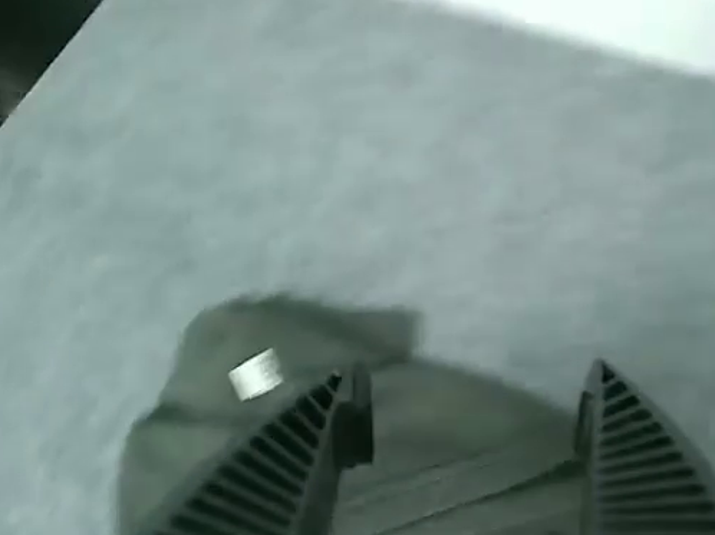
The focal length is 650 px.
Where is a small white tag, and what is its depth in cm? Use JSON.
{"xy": [256, 376], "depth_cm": 30.2}
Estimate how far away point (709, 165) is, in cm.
33.1
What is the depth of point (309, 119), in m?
0.359
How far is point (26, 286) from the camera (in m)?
0.329
